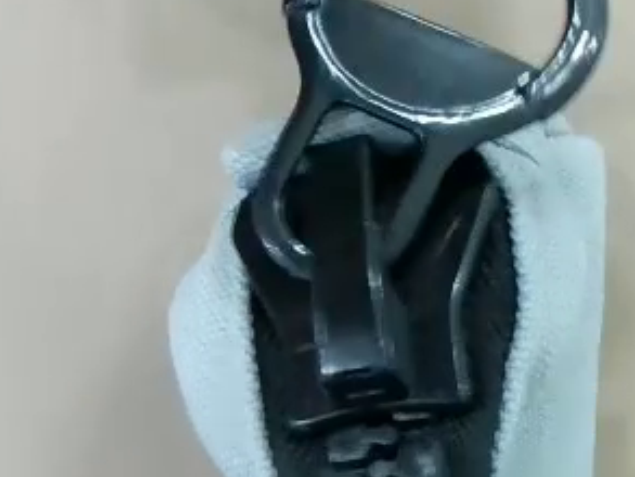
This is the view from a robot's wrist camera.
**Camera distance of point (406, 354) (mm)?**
The camera is 89 mm from point (406, 354).

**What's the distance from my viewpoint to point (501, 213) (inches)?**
I'd estimate 4 in.

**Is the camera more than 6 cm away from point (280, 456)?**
yes

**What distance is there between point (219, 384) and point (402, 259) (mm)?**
I get 29 mm.

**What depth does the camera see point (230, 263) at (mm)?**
Its depth is about 106 mm.

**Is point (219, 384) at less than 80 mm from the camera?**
no

